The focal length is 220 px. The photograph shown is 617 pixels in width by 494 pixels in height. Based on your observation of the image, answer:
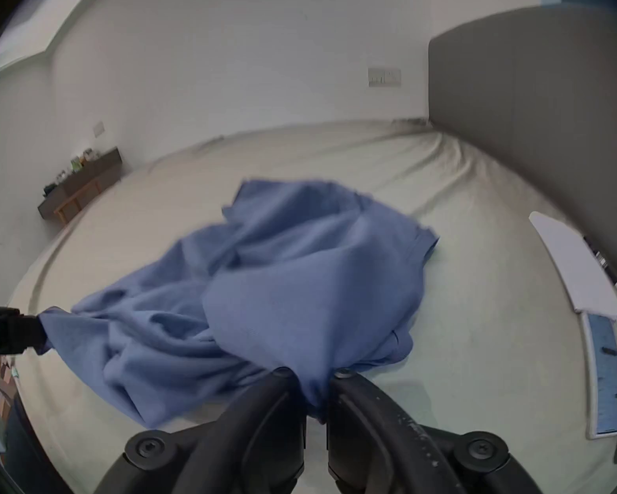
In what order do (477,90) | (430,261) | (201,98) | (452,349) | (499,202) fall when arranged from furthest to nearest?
(201,98), (477,90), (499,202), (430,261), (452,349)

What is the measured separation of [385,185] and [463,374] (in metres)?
0.401

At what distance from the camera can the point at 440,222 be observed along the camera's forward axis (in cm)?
33.9

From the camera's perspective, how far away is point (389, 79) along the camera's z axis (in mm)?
948

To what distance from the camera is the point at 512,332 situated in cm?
17.2

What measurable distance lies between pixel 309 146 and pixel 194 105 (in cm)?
95.4

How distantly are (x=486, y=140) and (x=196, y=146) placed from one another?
5.028 ft

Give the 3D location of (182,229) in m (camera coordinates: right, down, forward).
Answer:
(-0.277, -0.040, 0.443)

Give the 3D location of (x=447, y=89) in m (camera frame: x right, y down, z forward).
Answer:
(0.621, -0.745, 0.732)

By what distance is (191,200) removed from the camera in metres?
0.556

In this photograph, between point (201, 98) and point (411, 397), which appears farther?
point (201, 98)

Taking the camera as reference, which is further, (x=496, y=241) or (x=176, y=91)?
(x=176, y=91)

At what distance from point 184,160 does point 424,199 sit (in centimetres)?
111.7

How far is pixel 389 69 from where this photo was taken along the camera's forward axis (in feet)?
2.991

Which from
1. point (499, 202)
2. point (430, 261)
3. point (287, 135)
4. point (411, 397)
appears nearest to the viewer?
point (411, 397)

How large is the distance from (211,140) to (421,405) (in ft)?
5.176

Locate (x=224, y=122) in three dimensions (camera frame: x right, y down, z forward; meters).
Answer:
(-0.525, -0.773, 1.195)

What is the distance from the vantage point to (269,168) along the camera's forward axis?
63.9 cm

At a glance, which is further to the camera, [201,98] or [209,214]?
[201,98]

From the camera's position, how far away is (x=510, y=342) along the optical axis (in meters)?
0.164

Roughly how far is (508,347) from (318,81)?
1338 millimetres

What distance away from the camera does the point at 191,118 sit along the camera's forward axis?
1174 millimetres

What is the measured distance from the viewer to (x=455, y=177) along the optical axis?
1.557 ft
